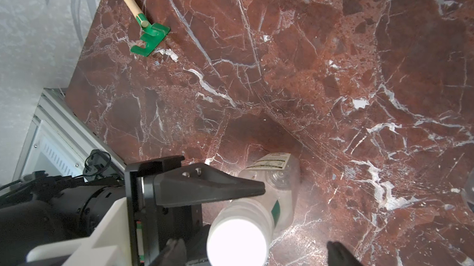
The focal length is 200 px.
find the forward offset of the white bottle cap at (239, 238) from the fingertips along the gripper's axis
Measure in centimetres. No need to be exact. 2
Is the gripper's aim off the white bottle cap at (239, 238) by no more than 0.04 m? Yes
